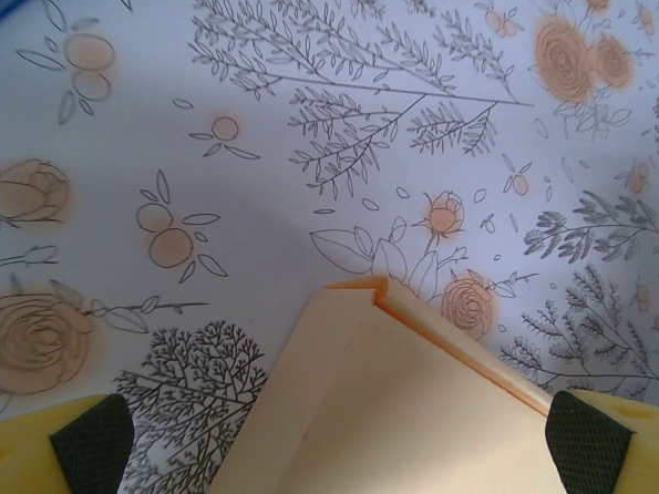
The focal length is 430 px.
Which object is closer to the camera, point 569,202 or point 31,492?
point 31,492

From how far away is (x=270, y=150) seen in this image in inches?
5.76

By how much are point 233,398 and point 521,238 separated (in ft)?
0.456

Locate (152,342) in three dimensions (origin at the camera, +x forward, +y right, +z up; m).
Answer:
(0.124, -0.051, -0.028)

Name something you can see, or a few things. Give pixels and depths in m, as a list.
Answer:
- paper box (415, 421): 0.103 m

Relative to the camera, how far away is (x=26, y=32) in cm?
12.0

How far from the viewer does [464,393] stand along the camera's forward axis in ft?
0.353

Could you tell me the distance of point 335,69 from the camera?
16.1cm

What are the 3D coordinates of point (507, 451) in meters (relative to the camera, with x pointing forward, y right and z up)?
(0.114, 0.048, -0.055)

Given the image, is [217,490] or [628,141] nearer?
[217,490]

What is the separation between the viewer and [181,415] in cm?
12.4

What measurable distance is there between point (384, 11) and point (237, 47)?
2.61 inches

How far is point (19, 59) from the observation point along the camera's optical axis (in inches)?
4.66

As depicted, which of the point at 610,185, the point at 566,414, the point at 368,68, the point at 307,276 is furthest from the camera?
the point at 610,185

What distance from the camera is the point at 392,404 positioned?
101 mm

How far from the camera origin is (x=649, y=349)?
0.727 feet

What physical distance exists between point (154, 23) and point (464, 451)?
0.154 m

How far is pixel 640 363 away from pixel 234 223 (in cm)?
21.6
